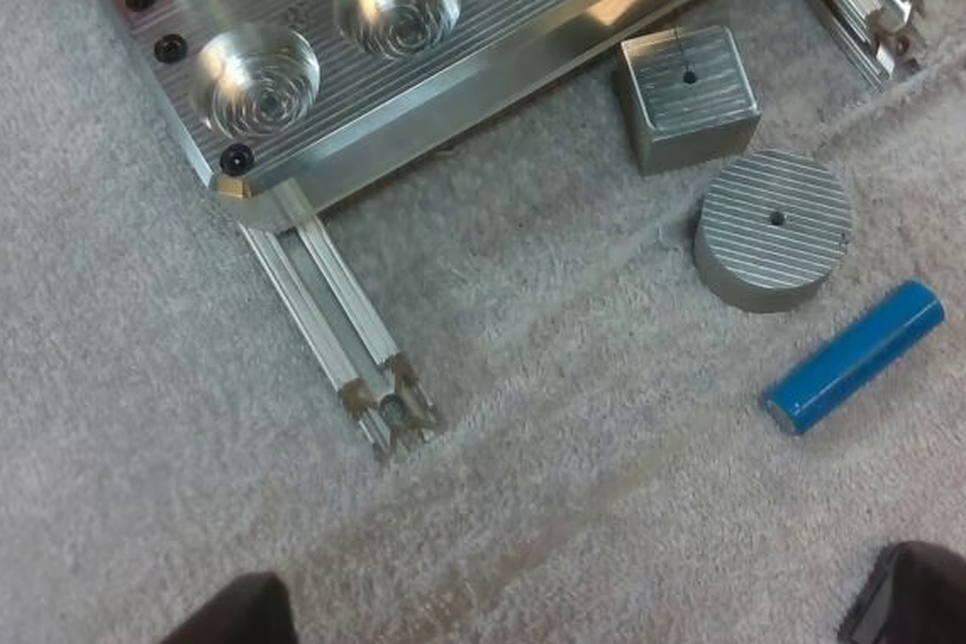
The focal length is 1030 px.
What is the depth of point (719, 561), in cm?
33.8
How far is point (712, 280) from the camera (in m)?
0.36
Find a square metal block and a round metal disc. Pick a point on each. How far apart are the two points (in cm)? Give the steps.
Square metal block: at (685, 94), depth ≈ 35.5 cm
Round metal disc: at (770, 222), depth ≈ 34.3 cm
Gap across the image ≈ 5.3 cm
Depth gap = 35.5 - 34.3 = 1.2 cm
Total distance = √(gap across the image² + depth gap²) = √(5.3² + 1.2²) = 5.4 cm
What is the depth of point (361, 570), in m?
0.34
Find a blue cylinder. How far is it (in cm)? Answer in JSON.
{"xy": [854, 356], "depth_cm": 34.2}
